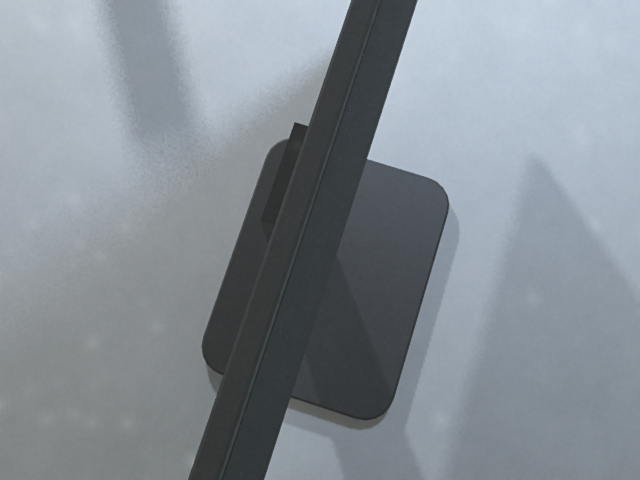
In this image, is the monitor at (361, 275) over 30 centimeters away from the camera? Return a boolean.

true

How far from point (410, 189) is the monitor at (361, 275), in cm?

around 8.9 centimeters

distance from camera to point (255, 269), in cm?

around 63.6 centimeters

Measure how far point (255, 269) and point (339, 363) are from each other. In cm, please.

around 10.8 centimeters

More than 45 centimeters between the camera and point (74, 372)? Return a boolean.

true

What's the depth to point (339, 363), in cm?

around 62.0 centimeters

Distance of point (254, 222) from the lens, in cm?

around 64.5 centimeters

